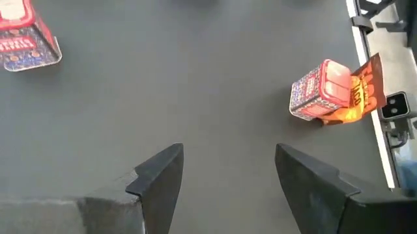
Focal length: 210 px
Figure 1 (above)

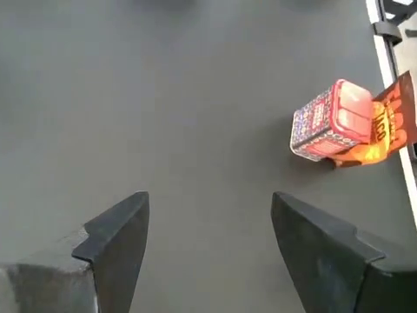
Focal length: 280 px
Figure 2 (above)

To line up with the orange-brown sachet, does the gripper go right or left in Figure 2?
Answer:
Right
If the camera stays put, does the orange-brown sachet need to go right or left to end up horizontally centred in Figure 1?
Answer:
Left
